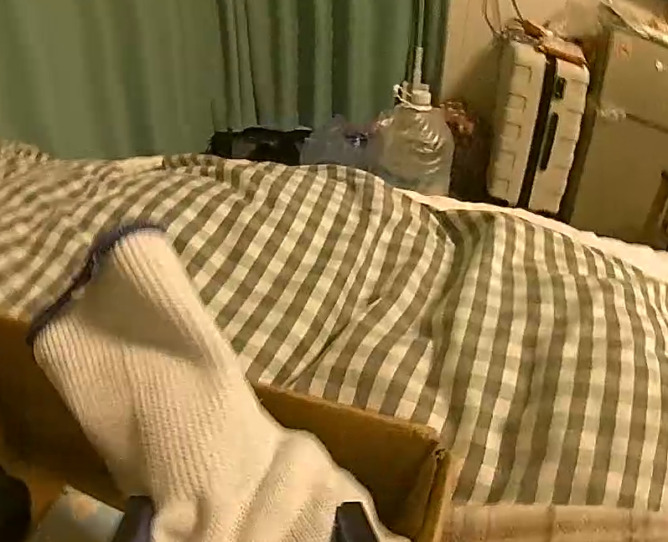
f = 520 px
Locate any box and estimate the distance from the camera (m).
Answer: <380, 446>, 0.16 m
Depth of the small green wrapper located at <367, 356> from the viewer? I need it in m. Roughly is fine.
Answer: There isn't a small green wrapper in this view.
